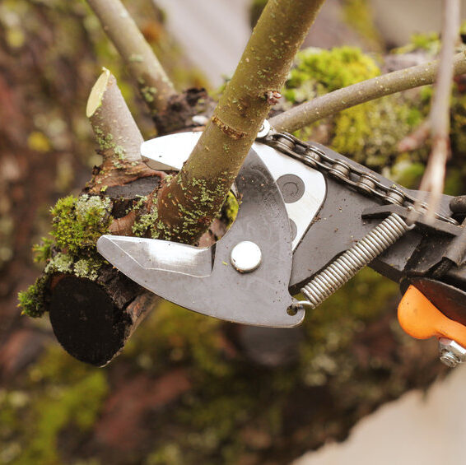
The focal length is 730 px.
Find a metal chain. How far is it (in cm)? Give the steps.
Location: (343, 171)
Edges: (259, 137), (457, 224)
Apparent span = sqrt((457 - 259)**2 + (224 - 137)**2) = 216 px
True span ~ 9.7 cm
Depth = focal length * true span / apparent span = 730 * 9.7 / 216 = 32.8 cm
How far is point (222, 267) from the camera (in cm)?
30.8
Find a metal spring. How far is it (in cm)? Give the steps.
Location: (354, 260)
Edges: (301, 304), (403, 220)
Apparent span = sqrt((403 - 301)**2 + (304 - 220)**2) = 132 px
True span ~ 5.5 cm
Depth = focal length * true span / apparent span = 730 * 5.5 / 132 = 30.4 cm
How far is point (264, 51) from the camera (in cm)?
26.6
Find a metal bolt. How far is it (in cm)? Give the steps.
Location: (245, 257)
Edges: (238, 271), (253, 242)
Apparent span = sqrt((253 - 238)**2 + (271 - 242)**2) = 33 px
True span ~ 1.4 cm
Depth = focal length * true span / apparent span = 730 * 1.4 / 33 = 31.0 cm
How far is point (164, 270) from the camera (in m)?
0.303
